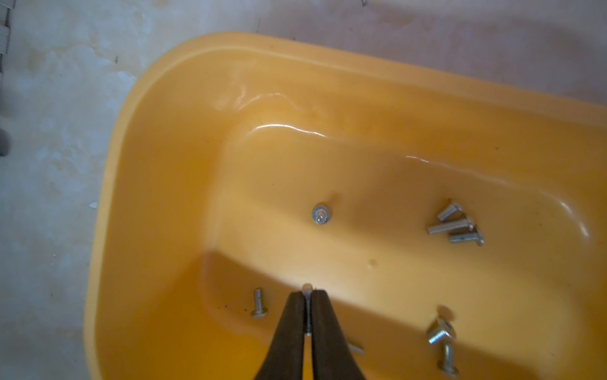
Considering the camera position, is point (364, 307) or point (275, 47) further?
point (364, 307)

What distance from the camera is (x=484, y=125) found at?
0.258ft

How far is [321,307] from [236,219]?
87mm

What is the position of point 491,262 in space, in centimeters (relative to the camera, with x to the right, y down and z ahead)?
(11.0, 4.1, 12.5)

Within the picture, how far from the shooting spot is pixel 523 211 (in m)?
0.120

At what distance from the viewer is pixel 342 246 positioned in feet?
0.449

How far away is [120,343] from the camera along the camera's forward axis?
0.329ft

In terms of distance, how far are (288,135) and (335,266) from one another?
8.4 cm

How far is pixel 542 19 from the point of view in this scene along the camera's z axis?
11.8 cm

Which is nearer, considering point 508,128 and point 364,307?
point 508,128

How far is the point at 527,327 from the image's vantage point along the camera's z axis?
0.124 metres

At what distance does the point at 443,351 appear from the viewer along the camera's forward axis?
5.14 inches

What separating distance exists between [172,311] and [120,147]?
0.095 meters

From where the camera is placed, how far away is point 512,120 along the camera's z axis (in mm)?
71

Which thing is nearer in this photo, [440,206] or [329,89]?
[329,89]

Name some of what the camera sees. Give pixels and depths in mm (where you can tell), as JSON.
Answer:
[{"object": "small silver screw", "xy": [306, 289]}, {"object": "yellow storage box", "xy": [147, 164], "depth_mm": 96}]

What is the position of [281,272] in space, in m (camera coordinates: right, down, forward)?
(-0.016, 0.053, 0.144)

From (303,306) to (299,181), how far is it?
72mm
